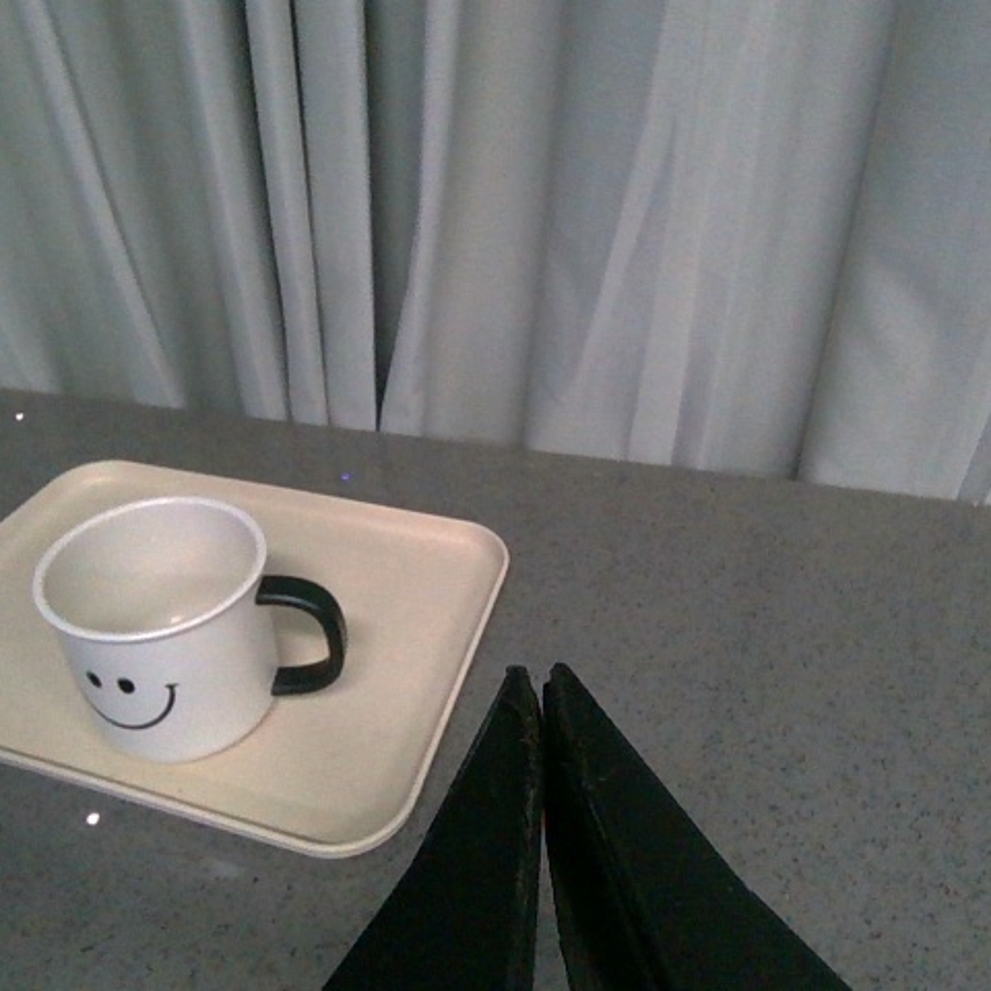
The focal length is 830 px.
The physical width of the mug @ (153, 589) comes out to 9 cm.
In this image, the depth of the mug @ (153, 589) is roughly 39 cm.
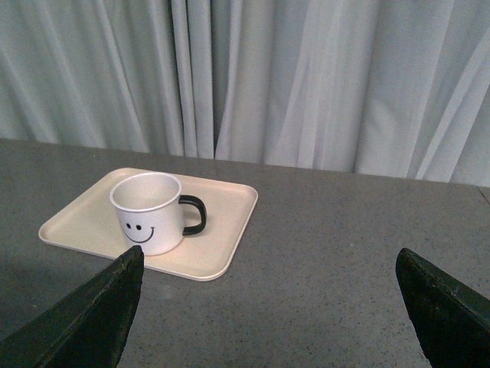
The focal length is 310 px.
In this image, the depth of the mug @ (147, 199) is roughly 46 cm.
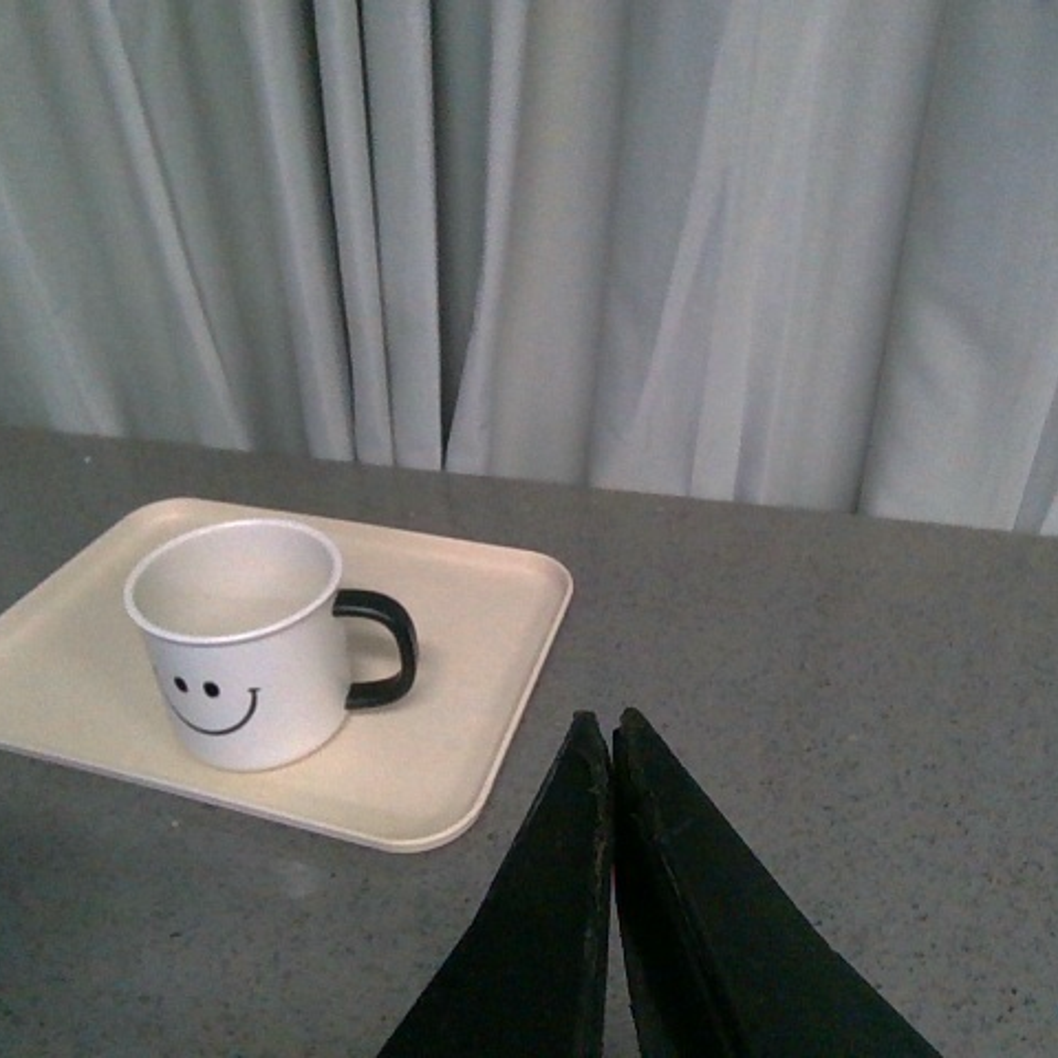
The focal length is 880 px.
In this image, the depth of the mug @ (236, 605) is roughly 44 cm.
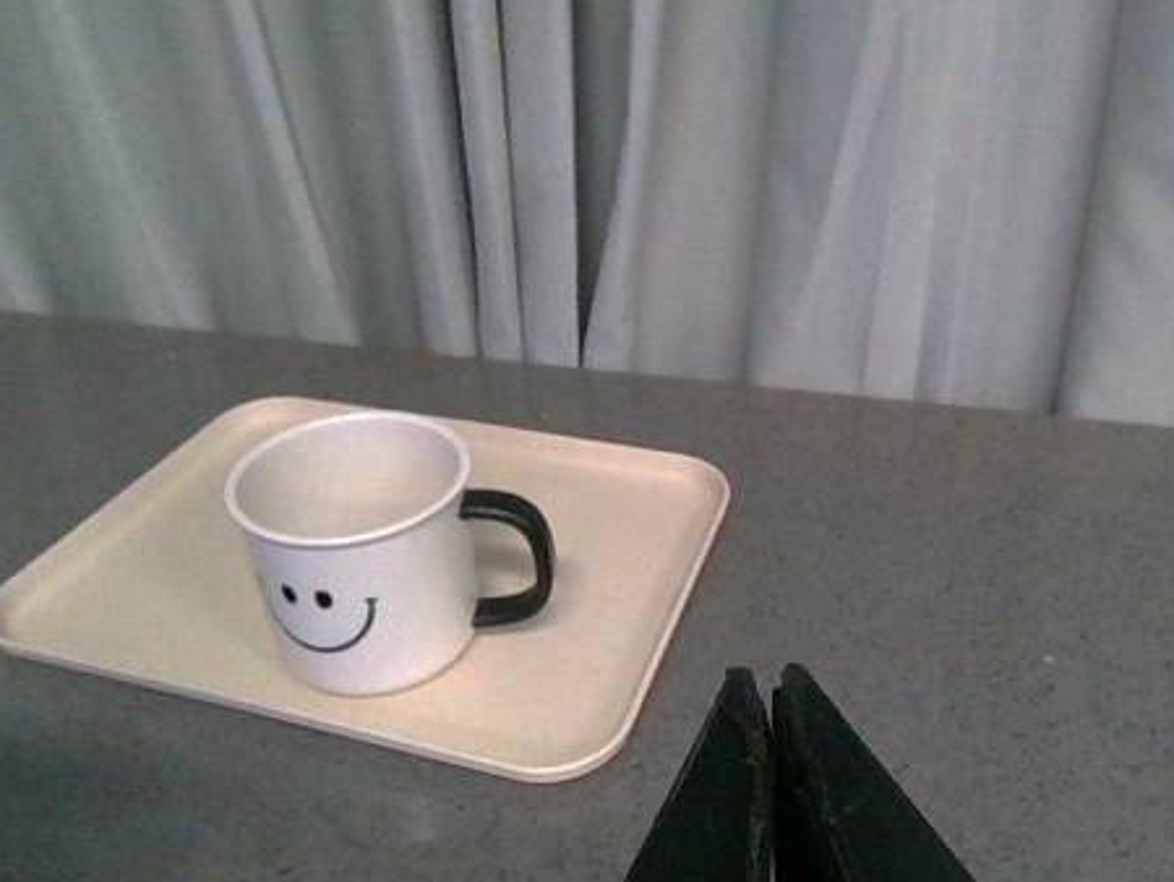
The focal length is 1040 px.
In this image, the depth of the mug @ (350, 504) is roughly 46 cm.
